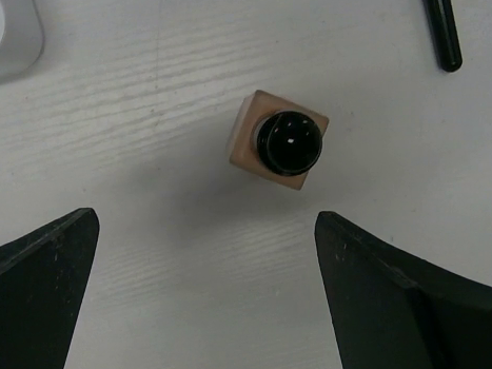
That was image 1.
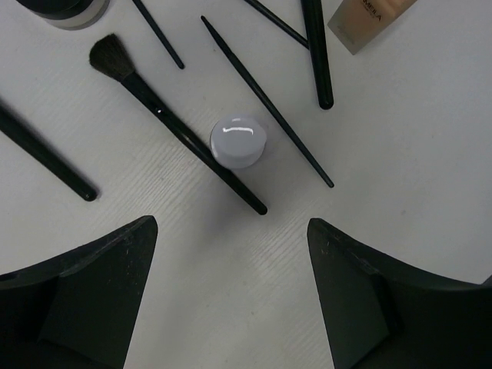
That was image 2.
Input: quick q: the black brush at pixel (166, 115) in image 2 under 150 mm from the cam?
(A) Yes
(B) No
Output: (B) No
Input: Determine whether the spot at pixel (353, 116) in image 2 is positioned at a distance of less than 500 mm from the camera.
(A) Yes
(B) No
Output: (A) Yes
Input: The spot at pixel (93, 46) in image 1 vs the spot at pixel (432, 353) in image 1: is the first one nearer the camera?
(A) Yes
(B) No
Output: (B) No
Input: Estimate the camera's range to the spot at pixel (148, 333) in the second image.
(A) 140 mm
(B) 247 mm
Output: (B) 247 mm
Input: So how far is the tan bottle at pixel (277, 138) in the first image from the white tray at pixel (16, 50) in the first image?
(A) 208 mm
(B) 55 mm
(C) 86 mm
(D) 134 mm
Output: (D) 134 mm
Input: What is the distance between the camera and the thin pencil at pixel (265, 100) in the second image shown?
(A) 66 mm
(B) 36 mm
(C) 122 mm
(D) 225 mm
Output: (D) 225 mm
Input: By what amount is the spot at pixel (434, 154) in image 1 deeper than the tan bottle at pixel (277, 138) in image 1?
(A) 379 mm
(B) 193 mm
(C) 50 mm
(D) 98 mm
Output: (D) 98 mm
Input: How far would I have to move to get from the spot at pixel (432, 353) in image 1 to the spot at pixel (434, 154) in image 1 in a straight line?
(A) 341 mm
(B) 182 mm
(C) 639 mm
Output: (B) 182 mm
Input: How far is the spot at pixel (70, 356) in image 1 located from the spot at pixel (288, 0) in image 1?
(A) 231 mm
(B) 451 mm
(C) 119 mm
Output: (A) 231 mm
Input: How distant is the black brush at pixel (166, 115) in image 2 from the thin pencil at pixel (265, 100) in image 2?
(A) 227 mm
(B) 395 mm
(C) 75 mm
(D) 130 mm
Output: (C) 75 mm
